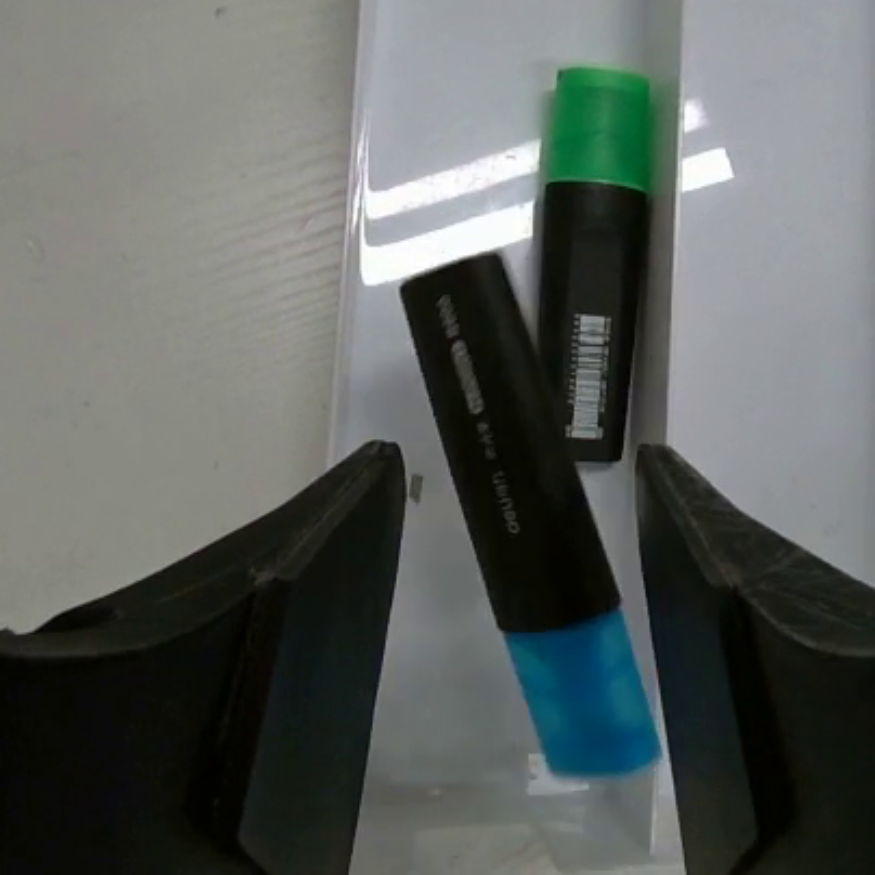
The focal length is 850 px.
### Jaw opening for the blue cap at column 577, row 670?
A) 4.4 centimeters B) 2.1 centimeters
B)

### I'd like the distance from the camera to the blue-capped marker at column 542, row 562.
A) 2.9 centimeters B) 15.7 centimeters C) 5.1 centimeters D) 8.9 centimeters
B)

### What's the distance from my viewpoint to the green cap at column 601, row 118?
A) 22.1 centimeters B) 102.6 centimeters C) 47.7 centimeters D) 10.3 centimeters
A)

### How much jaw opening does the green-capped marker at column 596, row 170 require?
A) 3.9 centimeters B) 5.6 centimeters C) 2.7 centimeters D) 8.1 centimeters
C)

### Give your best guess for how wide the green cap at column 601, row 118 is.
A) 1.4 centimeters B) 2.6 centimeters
B)

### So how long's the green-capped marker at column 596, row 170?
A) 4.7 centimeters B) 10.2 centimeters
B)

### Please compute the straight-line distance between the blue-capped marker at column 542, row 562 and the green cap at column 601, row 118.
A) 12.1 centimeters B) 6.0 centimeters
A)

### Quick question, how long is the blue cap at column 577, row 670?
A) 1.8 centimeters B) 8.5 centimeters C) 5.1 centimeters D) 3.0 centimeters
D)

